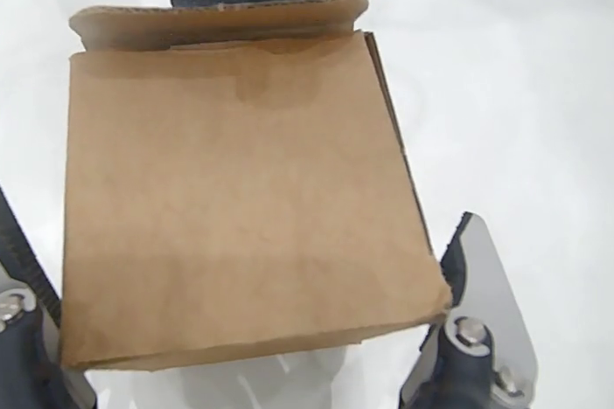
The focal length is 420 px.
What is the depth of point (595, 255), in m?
0.173
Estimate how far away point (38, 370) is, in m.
0.071
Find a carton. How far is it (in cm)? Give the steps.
Location: (235, 190)
Edge pixels: (64, 192), (408, 168)
Size in pixels = sqrt((408 - 64)^2 + (192 - 168)^2) = 345 px
True size: about 7.9 cm
Distance from the camera = focal length * true size / size in pixels = 420 * 7.9 / 345 = 9.6 cm
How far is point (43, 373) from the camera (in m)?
0.071
